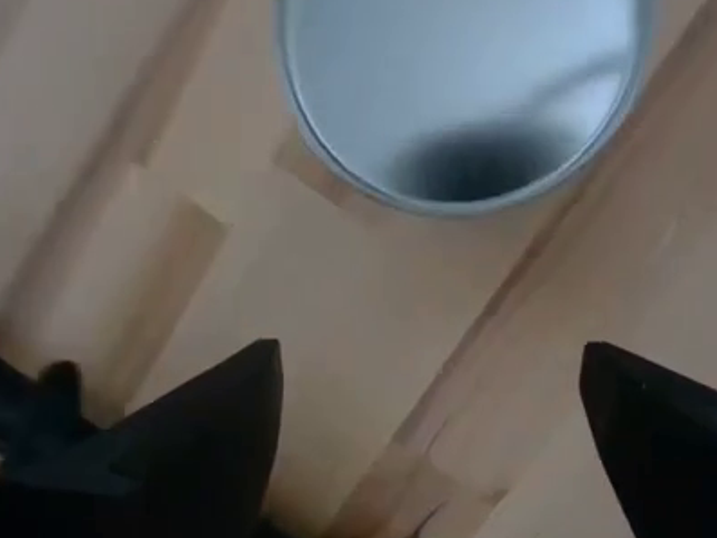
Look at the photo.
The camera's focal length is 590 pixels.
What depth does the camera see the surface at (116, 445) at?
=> 66 millimetres.
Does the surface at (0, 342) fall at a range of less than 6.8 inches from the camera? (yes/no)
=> No.
